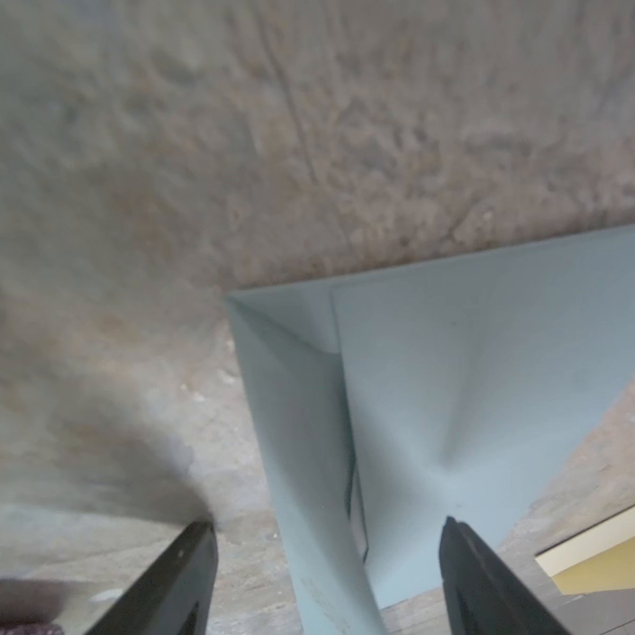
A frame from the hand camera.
I need to point straight at the envelope at pixel <504, 387>. How much left/right, how much up/down? I need it in cm.
4.3 cm to the right and 3.7 cm up

please estimate depth for the envelope at pixel <504, 387>
I need it in cm.
~8.8 cm

